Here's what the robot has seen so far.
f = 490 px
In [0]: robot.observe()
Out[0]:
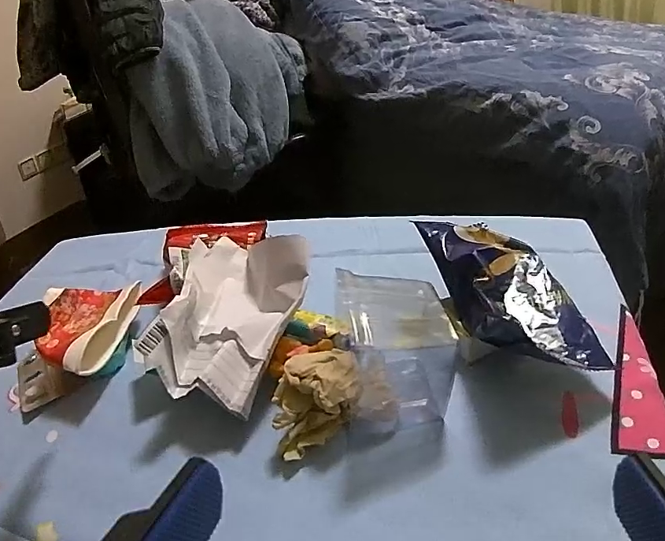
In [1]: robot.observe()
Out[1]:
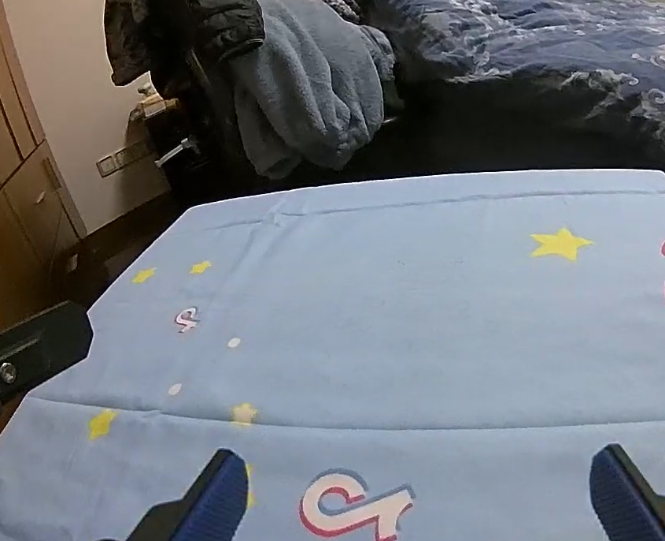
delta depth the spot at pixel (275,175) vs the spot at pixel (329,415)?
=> 65 centimetres
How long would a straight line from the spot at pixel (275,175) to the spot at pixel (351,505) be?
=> 77 centimetres
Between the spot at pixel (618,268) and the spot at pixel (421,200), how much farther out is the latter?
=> 16 centimetres
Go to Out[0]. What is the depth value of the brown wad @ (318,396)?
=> 21 centimetres
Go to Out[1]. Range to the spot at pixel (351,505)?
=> 21 centimetres
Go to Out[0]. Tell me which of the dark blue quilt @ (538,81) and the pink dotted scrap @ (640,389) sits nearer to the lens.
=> the pink dotted scrap
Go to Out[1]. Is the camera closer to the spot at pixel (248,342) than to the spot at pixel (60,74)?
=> yes
